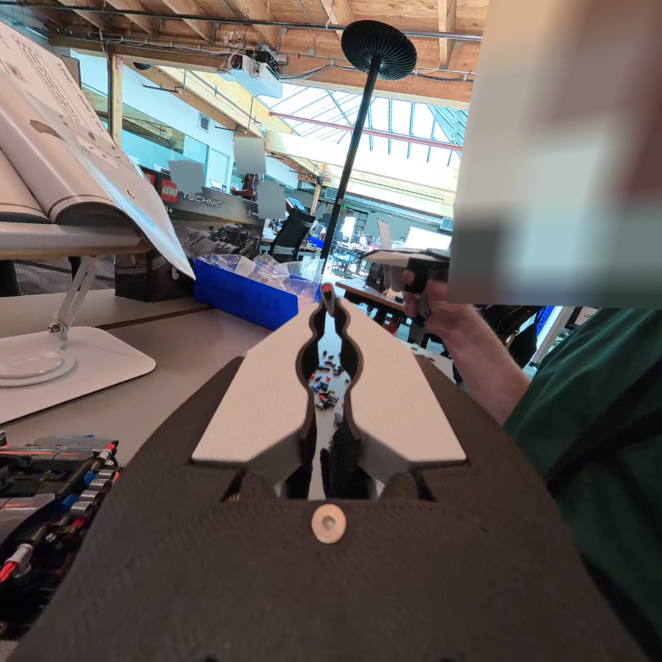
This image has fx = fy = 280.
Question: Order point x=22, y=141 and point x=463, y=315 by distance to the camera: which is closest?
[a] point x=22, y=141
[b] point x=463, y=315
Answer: [a]

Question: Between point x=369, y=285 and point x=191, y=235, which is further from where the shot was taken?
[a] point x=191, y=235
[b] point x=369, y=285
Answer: [b]

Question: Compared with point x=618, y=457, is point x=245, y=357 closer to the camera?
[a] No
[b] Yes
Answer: [b]

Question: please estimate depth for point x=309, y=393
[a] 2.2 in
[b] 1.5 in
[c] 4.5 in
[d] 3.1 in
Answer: [d]

